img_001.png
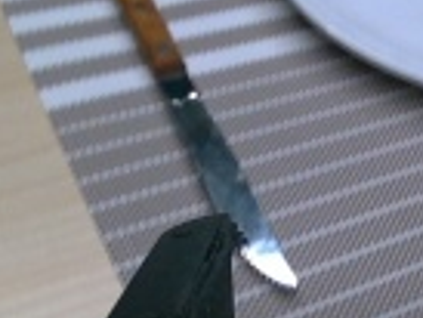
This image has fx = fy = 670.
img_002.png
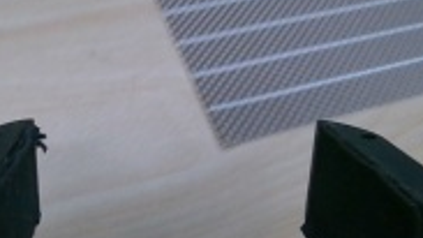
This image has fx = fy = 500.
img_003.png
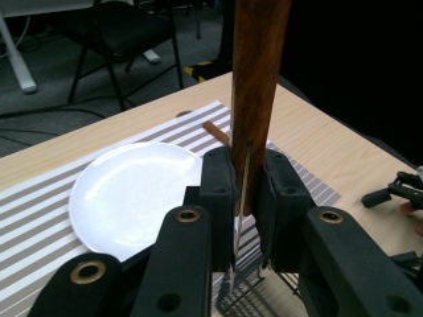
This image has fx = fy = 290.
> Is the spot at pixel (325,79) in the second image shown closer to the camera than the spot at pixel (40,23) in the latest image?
yes
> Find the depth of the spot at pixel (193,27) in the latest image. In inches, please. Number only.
91.0
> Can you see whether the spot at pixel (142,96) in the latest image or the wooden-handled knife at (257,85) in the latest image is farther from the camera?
spot at pixel (142,96) in the latest image
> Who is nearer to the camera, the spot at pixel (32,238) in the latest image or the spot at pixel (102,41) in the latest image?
spot at pixel (32,238) in the latest image
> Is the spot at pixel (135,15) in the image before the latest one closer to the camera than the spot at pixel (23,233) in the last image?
yes
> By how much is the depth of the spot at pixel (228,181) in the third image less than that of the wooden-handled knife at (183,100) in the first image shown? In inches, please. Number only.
7.4
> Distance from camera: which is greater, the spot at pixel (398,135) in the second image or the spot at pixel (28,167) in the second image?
spot at pixel (398,135) in the second image
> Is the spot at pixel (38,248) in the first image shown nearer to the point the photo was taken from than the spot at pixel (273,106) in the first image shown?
yes
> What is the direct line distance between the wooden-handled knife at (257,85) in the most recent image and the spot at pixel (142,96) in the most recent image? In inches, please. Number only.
63.5
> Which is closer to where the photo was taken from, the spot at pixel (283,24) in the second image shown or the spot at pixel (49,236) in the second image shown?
spot at pixel (49,236) in the second image shown
